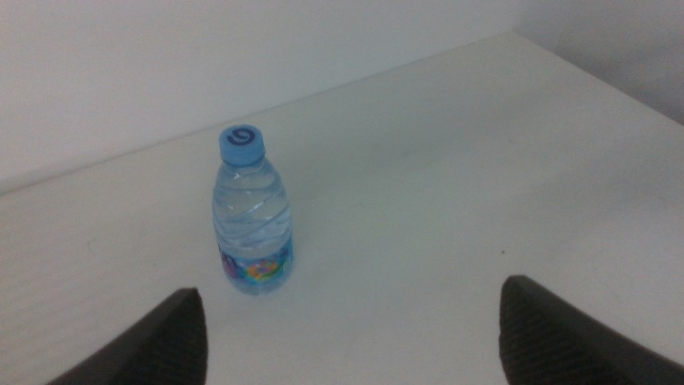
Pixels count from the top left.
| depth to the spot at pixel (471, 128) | 67.6 cm |
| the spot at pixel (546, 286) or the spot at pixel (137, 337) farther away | the spot at pixel (546, 286) |
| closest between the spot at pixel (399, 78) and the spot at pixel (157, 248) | the spot at pixel (157, 248) |
